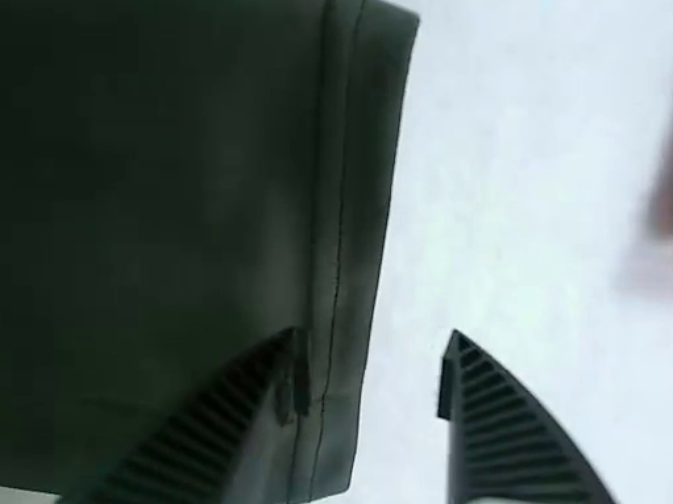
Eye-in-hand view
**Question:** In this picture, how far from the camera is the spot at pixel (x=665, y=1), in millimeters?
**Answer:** Approx. 137 millimeters

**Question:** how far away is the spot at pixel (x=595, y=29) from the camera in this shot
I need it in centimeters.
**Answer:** Approx. 14.0 centimeters

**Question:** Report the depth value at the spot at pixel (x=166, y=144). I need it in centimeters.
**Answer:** Approx. 14.5 centimeters

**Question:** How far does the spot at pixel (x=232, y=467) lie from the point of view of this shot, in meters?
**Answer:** Approx. 0.091 meters

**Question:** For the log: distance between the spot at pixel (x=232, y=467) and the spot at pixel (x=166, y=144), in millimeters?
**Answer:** Approx. 85 millimeters

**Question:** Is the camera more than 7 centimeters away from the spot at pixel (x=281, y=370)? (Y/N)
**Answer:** Y

